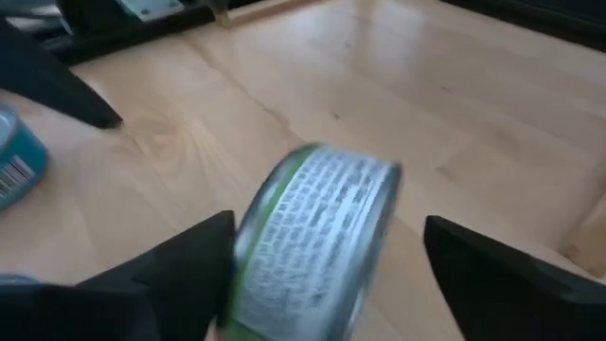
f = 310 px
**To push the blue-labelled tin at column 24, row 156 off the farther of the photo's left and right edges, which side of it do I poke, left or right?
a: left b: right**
a

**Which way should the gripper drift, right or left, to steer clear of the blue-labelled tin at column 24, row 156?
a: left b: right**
b

